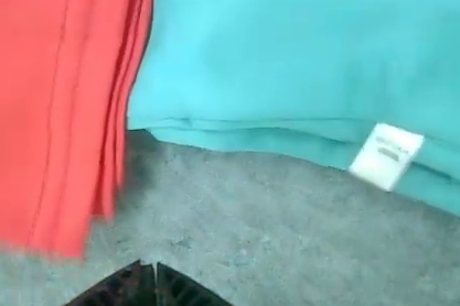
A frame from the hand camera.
the white label, width
Reply in plain English.

I'd put it at 1.5 cm.

i need the depth for the white label
Reply in plain English.

The depth is 15.0 cm.

What is the true 3D distance from the teal shirt @ (330, 53) to the white label @ (385, 155)? Reply in plain English.

3.6 cm or so.

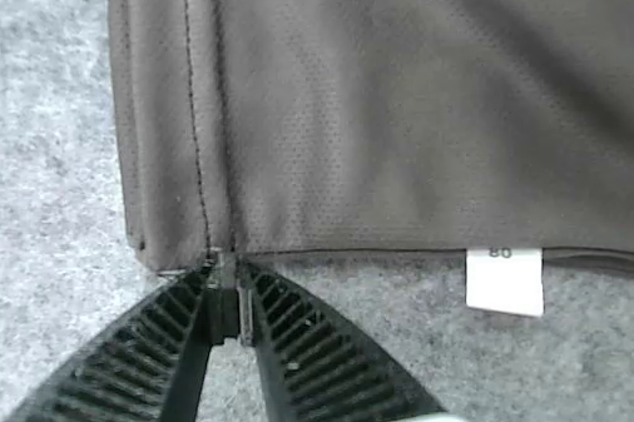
the white tag, width
Reply in plain English.

I'd put it at 1.7 cm.

i need the depth for the white tag
Reply in plain English.

The depth is 13.0 cm.

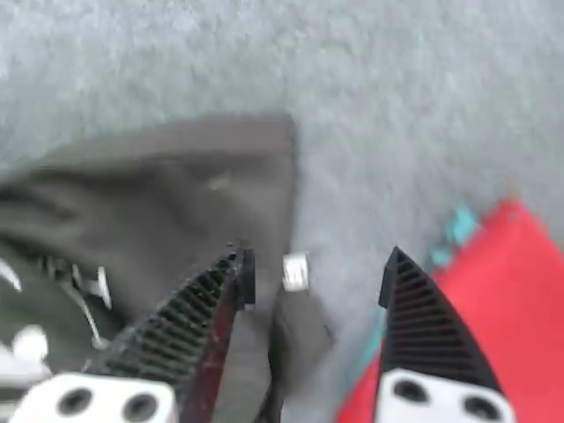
the small white tag, width
Reply in plain English.

I'd put it at 1.3 cm.

i need the depth for the small white tag
Reply in plain English.

The depth is 20.9 cm.

